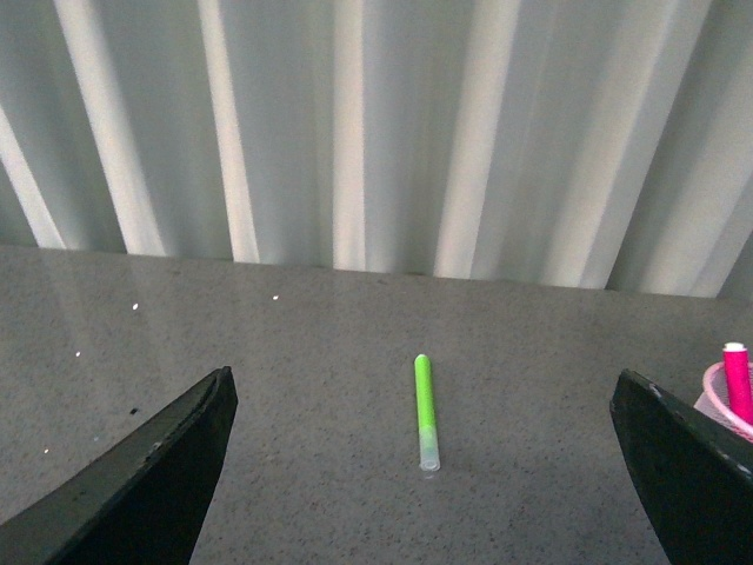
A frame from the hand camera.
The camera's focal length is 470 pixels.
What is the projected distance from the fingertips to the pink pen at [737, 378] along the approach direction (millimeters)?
Approx. 210 mm.
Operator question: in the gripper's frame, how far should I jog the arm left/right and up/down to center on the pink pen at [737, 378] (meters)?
It's 0.282 m to the right and 0.180 m down.
